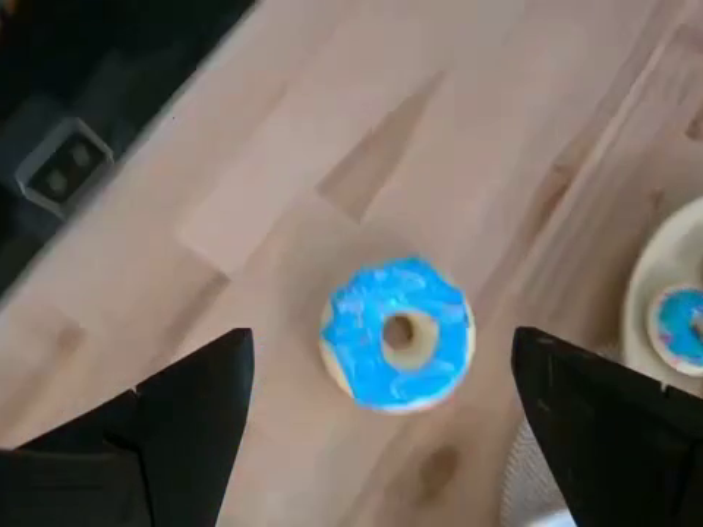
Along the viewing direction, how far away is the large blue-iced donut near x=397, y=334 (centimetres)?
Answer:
~25.3 centimetres
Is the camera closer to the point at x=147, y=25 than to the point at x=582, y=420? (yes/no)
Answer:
no
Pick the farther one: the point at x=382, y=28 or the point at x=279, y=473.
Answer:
the point at x=382, y=28
